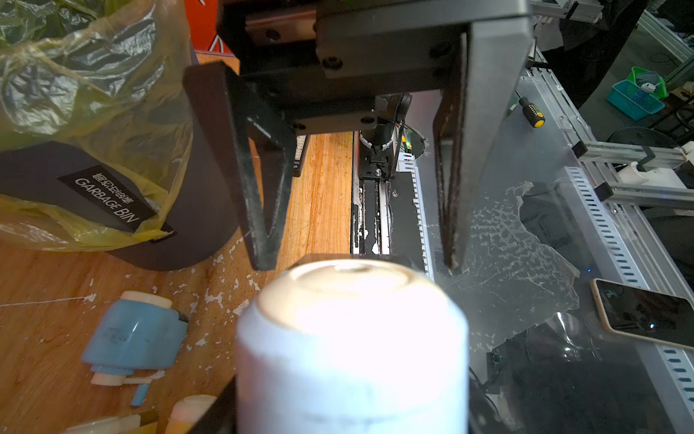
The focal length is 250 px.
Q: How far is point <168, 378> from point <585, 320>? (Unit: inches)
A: 22.8 in.
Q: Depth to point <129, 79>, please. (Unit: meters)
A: 0.158 m.
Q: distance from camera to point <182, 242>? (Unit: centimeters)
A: 31.4 cm.
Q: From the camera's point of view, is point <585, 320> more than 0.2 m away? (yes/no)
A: Yes.
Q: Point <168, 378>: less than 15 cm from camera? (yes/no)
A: No.
